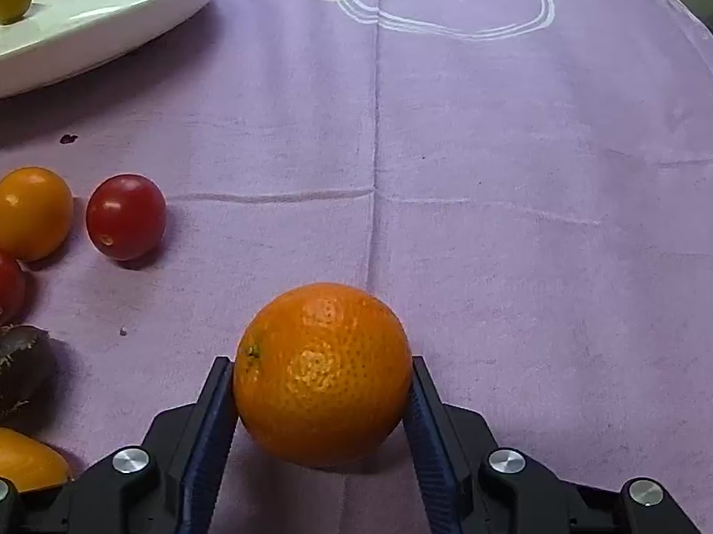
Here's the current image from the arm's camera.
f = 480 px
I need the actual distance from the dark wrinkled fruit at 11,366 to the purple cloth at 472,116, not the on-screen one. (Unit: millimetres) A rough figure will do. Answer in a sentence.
The real-world distance between the dark wrinkled fruit at 11,366 and the purple cloth at 472,116 is approximately 199 mm.
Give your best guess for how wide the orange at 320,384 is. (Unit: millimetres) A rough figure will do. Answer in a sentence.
A grasp on the orange at 320,384 requires a jaw opening of about 39 mm.
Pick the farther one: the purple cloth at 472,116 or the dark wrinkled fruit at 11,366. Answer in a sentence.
Of the two, the purple cloth at 472,116 and the dark wrinkled fruit at 11,366, the farther is the purple cloth.
